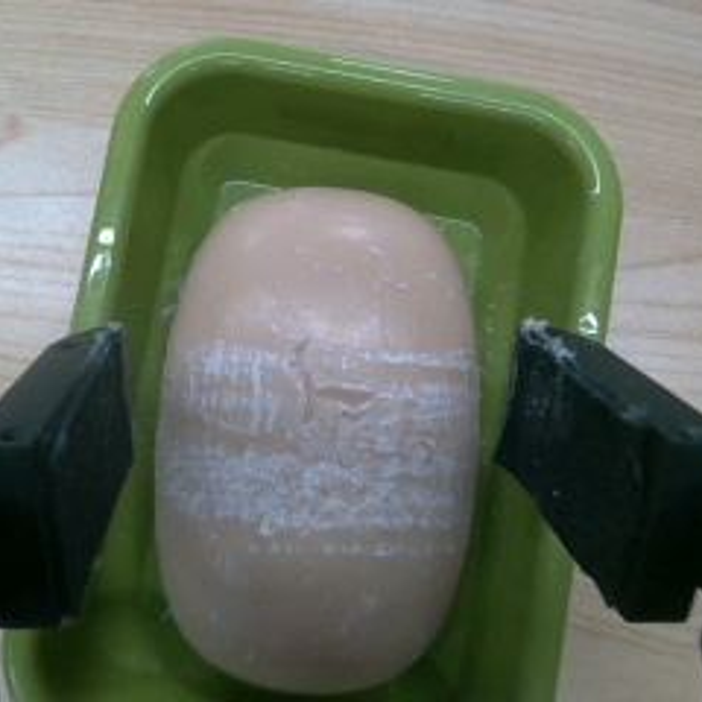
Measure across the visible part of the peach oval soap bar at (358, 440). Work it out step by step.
Physical span ~ 4.7 cm
Endpoints: (156, 440), (478, 440)
Span in pixels = 478 - 156 = 322 px
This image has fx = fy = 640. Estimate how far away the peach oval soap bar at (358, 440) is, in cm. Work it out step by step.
Distance = focal length * physical span / span in pixels = 640 * 4.7 / 322 = 9.3 cm
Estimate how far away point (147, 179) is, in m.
0.115
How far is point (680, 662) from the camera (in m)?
0.136
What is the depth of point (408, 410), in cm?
9.0
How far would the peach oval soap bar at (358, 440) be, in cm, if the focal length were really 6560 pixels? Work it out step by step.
Distance = focal length * physical span / span in pixels = 6560 * 4.7 / 322 = 95.8 cm
